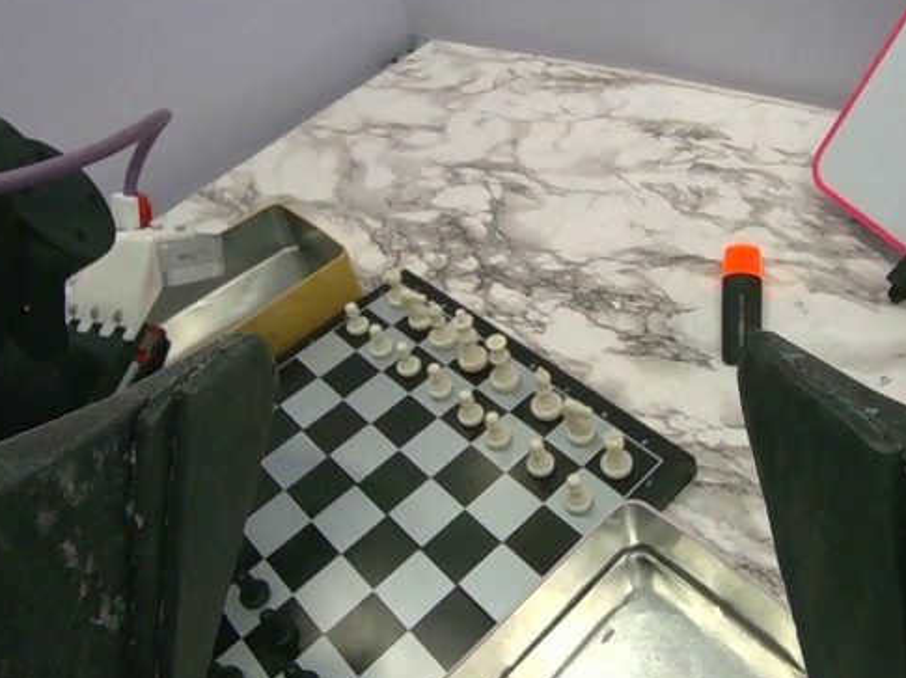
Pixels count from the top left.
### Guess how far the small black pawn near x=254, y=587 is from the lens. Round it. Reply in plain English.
Maybe 43 cm.

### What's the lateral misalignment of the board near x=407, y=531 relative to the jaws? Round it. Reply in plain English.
Maybe 6 cm left.

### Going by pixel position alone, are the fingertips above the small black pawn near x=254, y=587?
Yes.

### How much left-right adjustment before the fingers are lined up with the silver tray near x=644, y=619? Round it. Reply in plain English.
6 cm right, roughly.

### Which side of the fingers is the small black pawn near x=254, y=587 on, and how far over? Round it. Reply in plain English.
14 cm left, more or less.

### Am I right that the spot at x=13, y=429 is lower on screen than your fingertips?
Yes.

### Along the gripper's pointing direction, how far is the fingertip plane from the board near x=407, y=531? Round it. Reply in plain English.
It's 9 cm.

